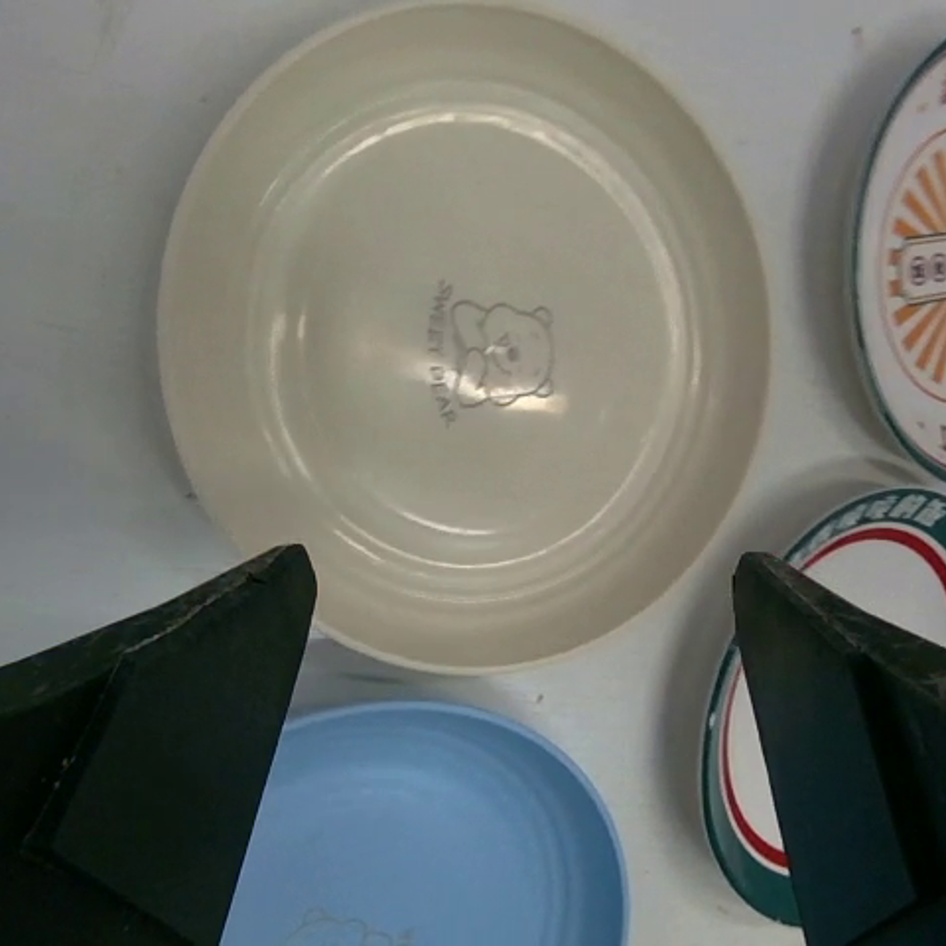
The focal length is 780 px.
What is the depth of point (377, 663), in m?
0.249
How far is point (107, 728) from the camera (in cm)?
8.4
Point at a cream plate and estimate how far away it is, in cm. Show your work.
Location: (464, 300)
Endpoints: (238, 105), (693, 560)
Span in the image = √((693 − 238)² + (560 − 105)²) = 643 px
Actual span ≈ 19.6 cm
Distance = focal length × actual span ÷ span in the image = 780 × 19.6 ÷ 643 = 23.8 cm
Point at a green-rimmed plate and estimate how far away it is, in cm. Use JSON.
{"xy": [909, 556], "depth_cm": 35.2}
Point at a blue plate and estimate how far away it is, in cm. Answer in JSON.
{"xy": [418, 822], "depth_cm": 25.8}
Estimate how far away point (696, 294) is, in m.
0.285
